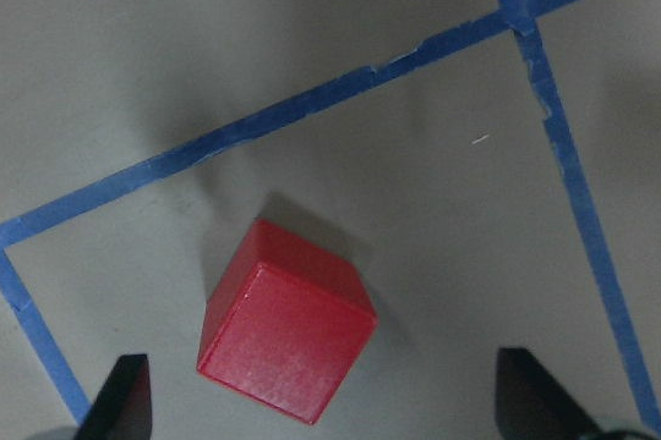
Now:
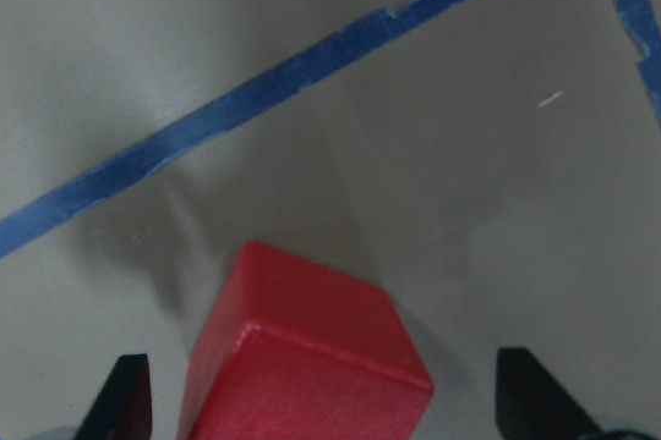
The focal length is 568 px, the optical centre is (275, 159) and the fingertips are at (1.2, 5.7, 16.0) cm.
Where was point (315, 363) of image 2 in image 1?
[301, 294]
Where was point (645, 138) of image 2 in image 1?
[547, 173]
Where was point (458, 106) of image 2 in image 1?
[415, 138]
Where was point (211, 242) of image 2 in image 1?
[233, 215]
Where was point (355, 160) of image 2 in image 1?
[340, 168]
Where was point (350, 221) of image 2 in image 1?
[332, 212]
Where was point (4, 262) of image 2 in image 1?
[84, 216]
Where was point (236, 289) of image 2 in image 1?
[250, 244]
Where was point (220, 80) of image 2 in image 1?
[253, 103]
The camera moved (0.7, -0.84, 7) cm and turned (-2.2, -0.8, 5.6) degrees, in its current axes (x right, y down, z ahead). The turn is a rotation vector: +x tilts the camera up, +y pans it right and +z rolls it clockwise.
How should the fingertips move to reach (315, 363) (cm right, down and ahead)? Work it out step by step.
In image 1: (301, 294)
Lens distortion: small
With the camera's turn undone = (301, 294) rotated by (2.2, 0.8, -5.6) degrees = (321, 268)
Shift in y = 268 - 363 = -95 px
Pixels from centre = 268 - 159 = 109 px
Depth = (focal length * move down - pixels from centre * move ahead) / shift = (568 * (-0.84) - 109 * 7) / (-95) = (-477.12 - 763) / (-95) = -1240.12 / (-95) = 13.1 cm
Right of the camera = (x - centre x) * depth / focal length = (315 - 275) * 13.1 / 568 = 0.9 cm
Down from the camera = (y - centre y) * depth / focal length = (363 - 159) * 13.1 / 568 = 4.7 cm
From the fingertips = (right, down, depth) - fingertips = (0.9, 4.7, 13.1) - (1.2, 5.7, 16.0) = (-0.3, -1.0, -2.9) cm
Between the fingers? maybe
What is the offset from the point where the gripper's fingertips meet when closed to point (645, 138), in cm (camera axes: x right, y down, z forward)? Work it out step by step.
In image 1: (547, 173)
Lens distortion: small
With the camera's turn undone = (547, 173) rotated by (2.2, 0.8, -5.6) degrees = (556, 124)
Shift in x = 556 - 645 = -89 px
Pixels from centre = 556 - 275 = 281 px
Depth = (focal length * move right - pixels from centre * move ahead) / shift = (568 * 0.7 - 281 * 7) / (-89) = (397.6 - 1967) / (-89) = -1569.4 / (-89) = 17.6 cm
Right of the camera = (x - centre x) * depth / focal length = (645 - 275) * 17.6 / 568 = 11.5 cm
Down from the camera = (y - centre y) * depth / focal length = (138 - 159) * 17.6 / 568 = -0.7 cm
From the fingertips = (right, down, depth) - fingertips = (11.5, -0.7, 17.6) - (1.2, 5.7, 16.0) = (10.3, -6.4, 1.6) cm
Between the fingers? no
